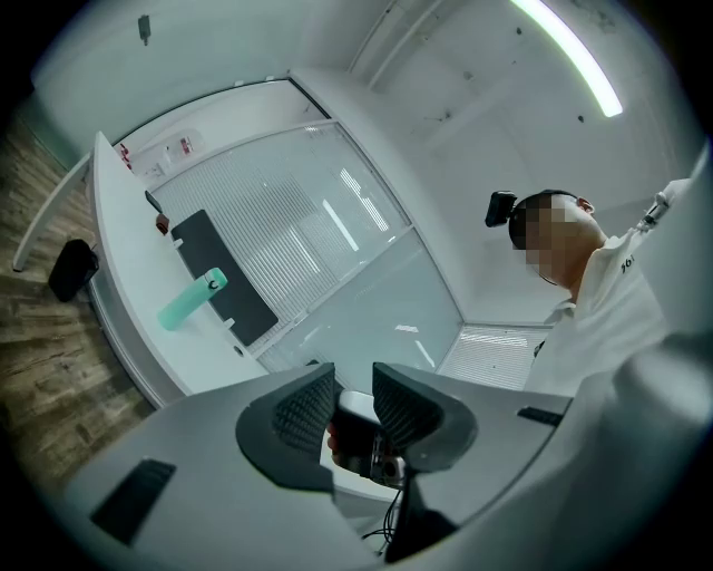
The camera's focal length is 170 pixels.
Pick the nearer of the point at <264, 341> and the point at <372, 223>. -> the point at <264, 341>
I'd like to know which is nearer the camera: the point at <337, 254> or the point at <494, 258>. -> the point at <337, 254>
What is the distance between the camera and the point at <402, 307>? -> about 1.35 m
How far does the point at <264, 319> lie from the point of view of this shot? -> about 0.86 m
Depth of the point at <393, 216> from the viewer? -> about 1.42 m
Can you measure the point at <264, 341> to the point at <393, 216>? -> about 1.38 m
